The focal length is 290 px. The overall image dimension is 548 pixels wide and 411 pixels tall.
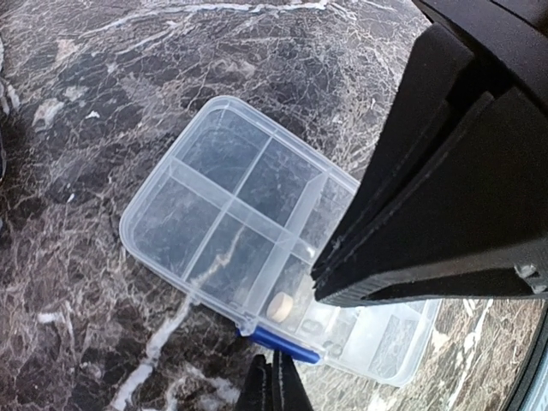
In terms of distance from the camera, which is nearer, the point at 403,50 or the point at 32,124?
the point at 32,124

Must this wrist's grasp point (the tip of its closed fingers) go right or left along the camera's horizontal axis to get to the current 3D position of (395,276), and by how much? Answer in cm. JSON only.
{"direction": "right", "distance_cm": 2.4}

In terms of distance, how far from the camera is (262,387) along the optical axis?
70mm

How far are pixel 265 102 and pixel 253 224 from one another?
0.06 meters

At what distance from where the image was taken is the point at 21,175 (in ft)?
0.29

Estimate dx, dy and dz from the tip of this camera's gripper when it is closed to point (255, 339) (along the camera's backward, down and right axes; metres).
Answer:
(-0.003, -0.008, -0.006)

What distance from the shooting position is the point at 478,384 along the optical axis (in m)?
0.14

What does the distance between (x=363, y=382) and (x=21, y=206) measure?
16.3 centimetres

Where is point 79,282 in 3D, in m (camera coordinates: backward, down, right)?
(-0.089, 0.027, -0.068)

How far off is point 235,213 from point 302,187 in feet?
0.10

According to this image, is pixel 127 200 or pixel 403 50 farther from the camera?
pixel 403 50

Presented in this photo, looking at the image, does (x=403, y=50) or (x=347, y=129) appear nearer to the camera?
(x=347, y=129)

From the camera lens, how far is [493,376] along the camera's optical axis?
145 mm

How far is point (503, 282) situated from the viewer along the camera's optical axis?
59mm

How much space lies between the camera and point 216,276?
10.7cm

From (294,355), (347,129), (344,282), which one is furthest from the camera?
(347,129)

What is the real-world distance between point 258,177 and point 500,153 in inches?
3.82

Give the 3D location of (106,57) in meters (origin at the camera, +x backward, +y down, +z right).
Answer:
(-0.109, -0.068, -0.073)

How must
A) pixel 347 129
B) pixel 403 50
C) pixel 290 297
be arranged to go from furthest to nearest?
1. pixel 403 50
2. pixel 347 129
3. pixel 290 297

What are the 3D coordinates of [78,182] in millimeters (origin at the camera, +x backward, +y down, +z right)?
(-96, -9, -72)

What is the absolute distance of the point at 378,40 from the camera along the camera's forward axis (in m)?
0.17

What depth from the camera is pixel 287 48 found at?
0.14m

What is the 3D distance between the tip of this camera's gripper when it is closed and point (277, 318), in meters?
0.02

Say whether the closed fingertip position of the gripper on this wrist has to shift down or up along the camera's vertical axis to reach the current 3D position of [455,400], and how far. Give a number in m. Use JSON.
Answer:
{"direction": "down", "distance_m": 0.067}

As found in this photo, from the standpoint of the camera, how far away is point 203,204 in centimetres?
11.2

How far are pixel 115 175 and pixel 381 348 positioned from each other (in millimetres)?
138

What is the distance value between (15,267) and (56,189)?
35mm
